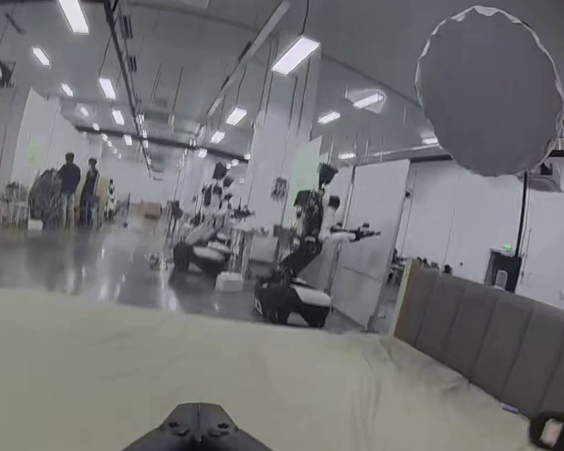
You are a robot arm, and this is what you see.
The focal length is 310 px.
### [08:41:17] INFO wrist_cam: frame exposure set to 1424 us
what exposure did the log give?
1424 us

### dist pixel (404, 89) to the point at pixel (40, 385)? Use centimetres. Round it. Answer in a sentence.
A straight line from pixel (404, 89) to the point at pixel (40, 385) would be 896 centimeters long.

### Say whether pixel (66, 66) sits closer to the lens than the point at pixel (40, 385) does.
No.

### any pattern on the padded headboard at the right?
It has vertical seams dividing it into padded panels.

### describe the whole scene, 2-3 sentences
A gripper at the bottom edge hangs over a pale, cloth-covered surface with a grey padded headboard on the right. Beyond it, robots on wheeled bases stand near white partition panels, and two people stand on the shiny grey floor at the left. Rows of bright lights hang from the ceiling, and a grey disc with a wavy edge fills the upper right.

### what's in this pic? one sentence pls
A large indoor hall seen from over a pale bed-like surface, with wheeled robots in the middle and a couple of people standing at the left.

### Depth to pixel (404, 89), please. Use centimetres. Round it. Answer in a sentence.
By my estimate, pixel (404, 89) is 753 centimeters from the camera.

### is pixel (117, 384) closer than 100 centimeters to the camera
Yes.

